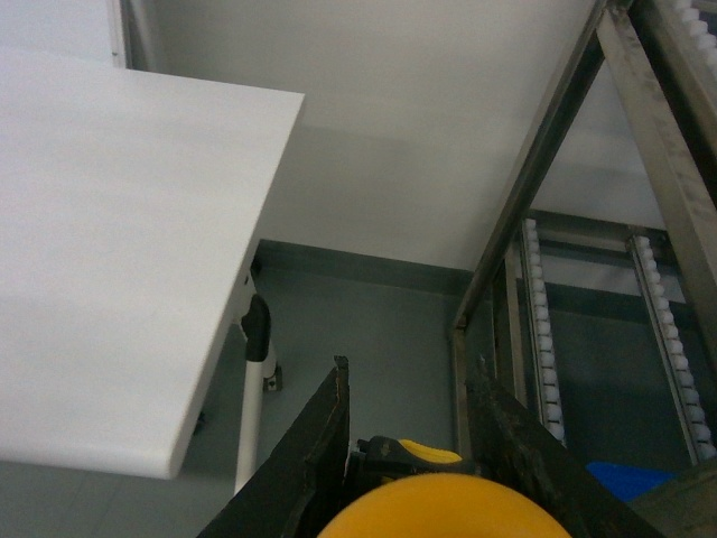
**Please identify which of the yellow button near (437, 508) and the spot at pixel (659, 499) is nearest the camera.**
yellow button near (437, 508)

**Measure the yellow button near (437, 508) to the spot at pixel (484, 251), straight line. Measure in millimeters. Just the number.**
981

**How far is the spot at pixel (484, 251) beyond the spot at pixel (685, 265) as seen from the camera, in millimeters? Just the number.**
610

